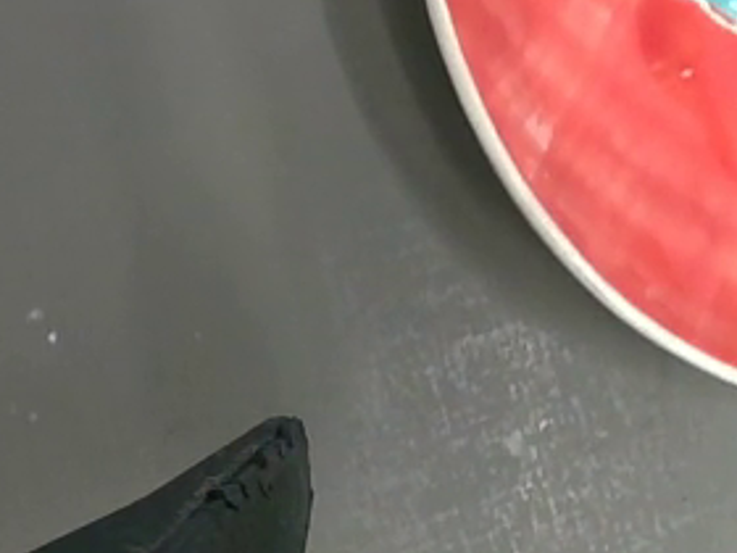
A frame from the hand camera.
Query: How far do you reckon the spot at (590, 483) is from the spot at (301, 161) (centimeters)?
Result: 9.7cm
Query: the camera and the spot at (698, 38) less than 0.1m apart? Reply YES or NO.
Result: NO
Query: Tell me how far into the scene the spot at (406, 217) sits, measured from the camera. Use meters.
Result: 0.222m
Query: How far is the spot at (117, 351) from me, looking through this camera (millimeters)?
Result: 205mm
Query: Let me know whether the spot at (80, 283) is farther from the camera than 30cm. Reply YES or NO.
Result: NO
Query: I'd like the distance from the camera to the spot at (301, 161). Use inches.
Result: 8.5in
